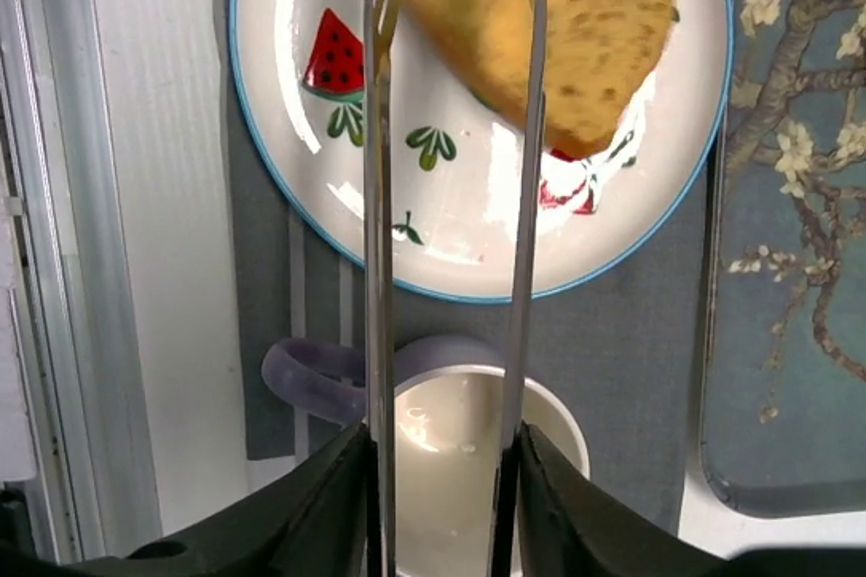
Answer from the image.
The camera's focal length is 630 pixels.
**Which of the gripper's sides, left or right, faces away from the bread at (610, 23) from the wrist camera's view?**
left

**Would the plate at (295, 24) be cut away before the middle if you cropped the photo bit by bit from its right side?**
no

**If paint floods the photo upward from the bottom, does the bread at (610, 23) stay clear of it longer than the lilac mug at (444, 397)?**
yes

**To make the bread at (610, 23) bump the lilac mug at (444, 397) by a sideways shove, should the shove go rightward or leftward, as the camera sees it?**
leftward

